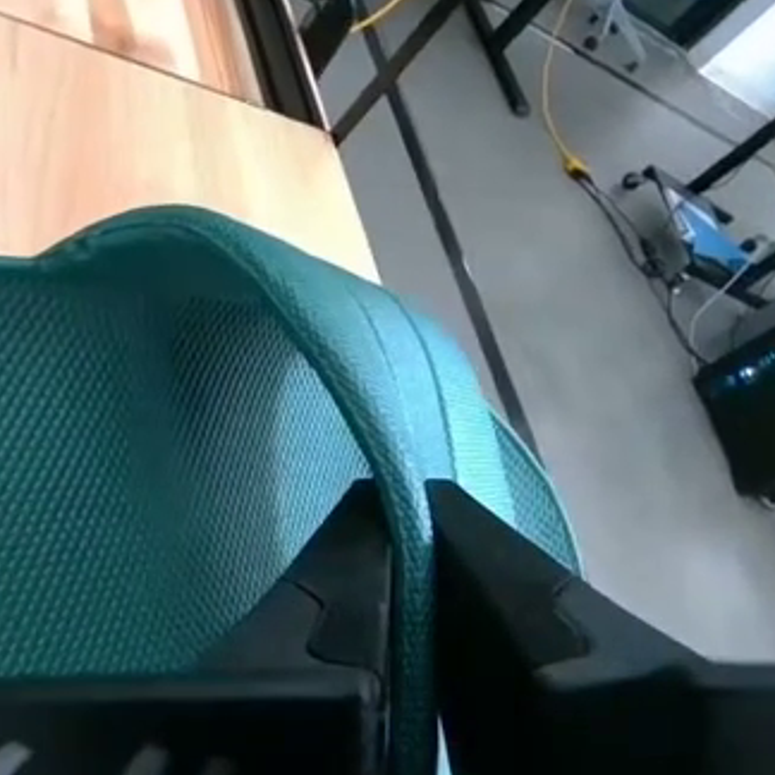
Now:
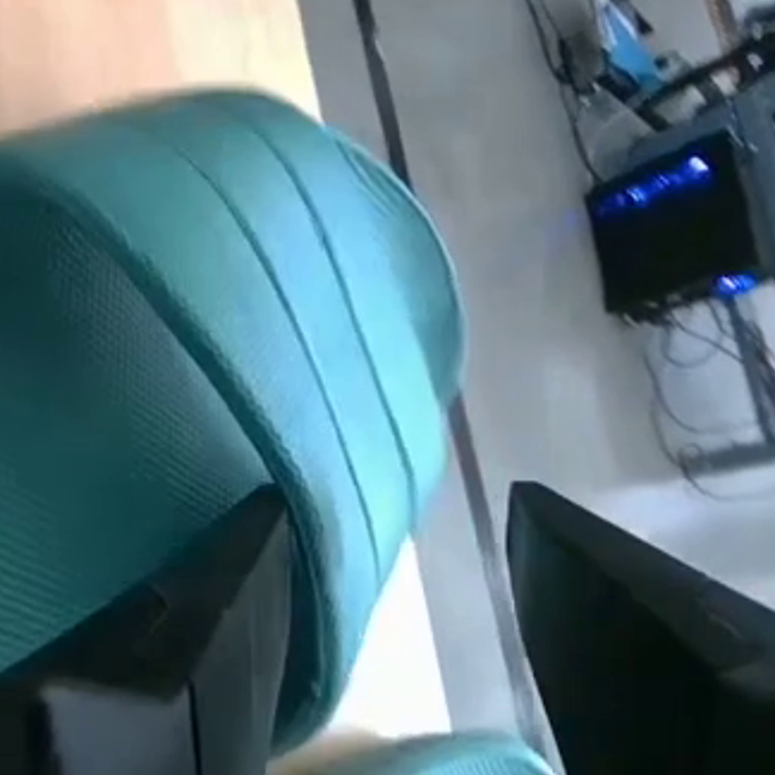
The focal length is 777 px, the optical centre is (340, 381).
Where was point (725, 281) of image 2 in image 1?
out of view
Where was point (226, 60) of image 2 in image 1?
hidden
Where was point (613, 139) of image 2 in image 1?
[712, 323]
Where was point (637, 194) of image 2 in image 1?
[748, 373]
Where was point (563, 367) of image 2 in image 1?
[702, 557]
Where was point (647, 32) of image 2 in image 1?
[727, 221]
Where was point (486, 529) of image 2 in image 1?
hidden
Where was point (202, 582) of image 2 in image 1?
on the gripper
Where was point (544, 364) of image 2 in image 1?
[680, 556]
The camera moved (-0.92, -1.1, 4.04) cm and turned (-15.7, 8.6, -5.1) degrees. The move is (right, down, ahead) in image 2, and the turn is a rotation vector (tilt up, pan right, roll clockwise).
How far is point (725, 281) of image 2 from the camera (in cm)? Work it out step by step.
Match in image 1: out of view, so can't triangulate
Depth by eye ≈ 247.9 cm
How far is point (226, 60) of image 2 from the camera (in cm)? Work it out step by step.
Match in image 1: hidden, so can't triangulate
Depth by eye ≈ 23.3 cm
